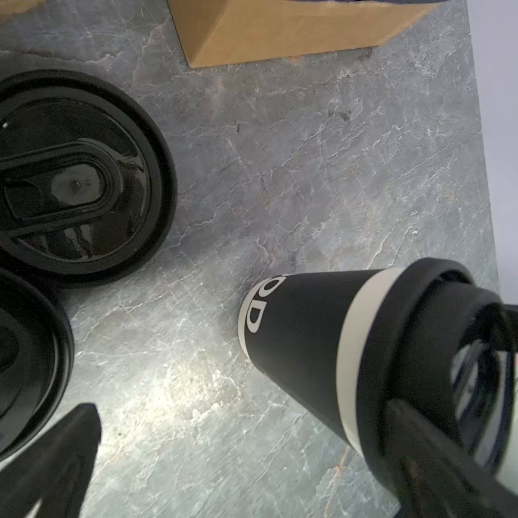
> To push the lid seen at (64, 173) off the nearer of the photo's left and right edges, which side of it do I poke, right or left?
right
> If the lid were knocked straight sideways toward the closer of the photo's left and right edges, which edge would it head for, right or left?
left
